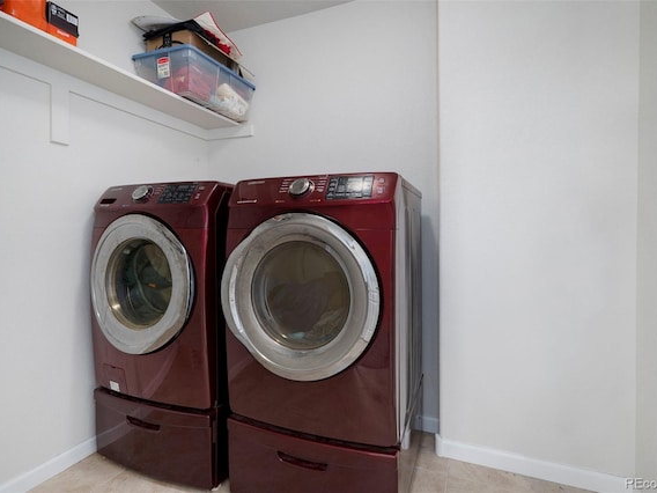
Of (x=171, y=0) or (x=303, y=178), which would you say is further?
(x=171, y=0)

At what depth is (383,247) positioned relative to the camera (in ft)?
3.60

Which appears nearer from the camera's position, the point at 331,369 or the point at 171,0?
the point at 331,369

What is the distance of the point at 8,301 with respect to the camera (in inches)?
51.7

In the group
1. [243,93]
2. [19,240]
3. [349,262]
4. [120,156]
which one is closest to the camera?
[349,262]

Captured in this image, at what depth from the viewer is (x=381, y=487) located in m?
1.12

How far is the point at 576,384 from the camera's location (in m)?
1.38

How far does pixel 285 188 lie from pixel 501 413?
4.51 ft

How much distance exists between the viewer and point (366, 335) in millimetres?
1096

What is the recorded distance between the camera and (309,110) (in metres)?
2.13

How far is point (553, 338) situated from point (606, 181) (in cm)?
68

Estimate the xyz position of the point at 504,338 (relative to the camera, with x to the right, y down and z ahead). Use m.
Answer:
(0.79, 0.41, 1.48)

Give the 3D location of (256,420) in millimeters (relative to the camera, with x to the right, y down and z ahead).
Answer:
(-284, 683, 1302)

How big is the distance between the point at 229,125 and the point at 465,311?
191cm

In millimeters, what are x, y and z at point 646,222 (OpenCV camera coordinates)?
(1208, -90, 1257)

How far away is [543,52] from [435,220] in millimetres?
868

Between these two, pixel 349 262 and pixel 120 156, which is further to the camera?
pixel 120 156

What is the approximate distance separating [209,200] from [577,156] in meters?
1.52

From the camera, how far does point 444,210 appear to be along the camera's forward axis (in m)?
1.56

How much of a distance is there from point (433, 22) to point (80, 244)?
2149 mm

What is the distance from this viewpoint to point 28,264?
137cm

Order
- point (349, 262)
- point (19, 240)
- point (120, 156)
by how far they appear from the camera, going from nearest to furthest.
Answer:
point (349, 262), point (19, 240), point (120, 156)

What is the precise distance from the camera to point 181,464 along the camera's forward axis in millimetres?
1370
